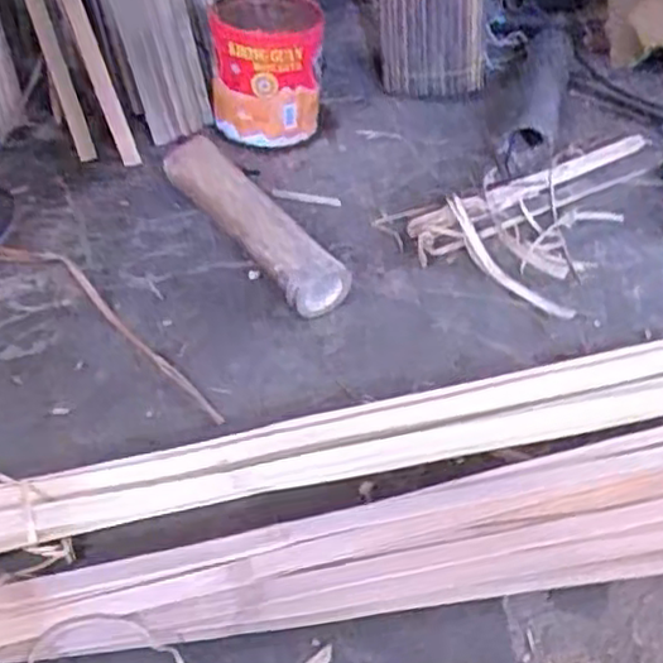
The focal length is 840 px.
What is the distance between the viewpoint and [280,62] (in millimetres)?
1146

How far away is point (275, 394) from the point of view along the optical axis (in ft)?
2.794

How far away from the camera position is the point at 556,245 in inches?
42.53

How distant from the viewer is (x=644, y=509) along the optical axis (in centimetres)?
75.0

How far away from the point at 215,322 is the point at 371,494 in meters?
0.288

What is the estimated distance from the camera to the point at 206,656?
620 mm

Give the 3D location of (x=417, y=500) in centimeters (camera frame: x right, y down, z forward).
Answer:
(7.6, 14.9, 72.0)

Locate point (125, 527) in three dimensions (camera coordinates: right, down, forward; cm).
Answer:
(-17.4, 16.6, 69.7)

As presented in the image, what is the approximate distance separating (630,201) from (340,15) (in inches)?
21.43

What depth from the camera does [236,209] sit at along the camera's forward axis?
100.5 cm

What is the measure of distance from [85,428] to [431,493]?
0.330m

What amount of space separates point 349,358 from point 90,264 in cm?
36.1

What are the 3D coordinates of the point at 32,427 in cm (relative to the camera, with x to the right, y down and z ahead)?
(-28.4, 9.2, 79.7)

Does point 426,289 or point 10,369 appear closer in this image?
point 10,369

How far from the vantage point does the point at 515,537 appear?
0.712m

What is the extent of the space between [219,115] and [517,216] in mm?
452

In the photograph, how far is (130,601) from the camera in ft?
2.052

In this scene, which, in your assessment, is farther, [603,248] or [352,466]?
[603,248]

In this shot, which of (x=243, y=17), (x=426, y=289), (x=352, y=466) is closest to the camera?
(x=352, y=466)

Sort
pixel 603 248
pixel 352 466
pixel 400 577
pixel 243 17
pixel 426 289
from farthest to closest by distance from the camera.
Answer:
pixel 243 17, pixel 603 248, pixel 426 289, pixel 352 466, pixel 400 577

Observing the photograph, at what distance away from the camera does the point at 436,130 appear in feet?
4.263

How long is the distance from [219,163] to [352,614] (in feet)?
2.015

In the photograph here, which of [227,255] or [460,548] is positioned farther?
[227,255]
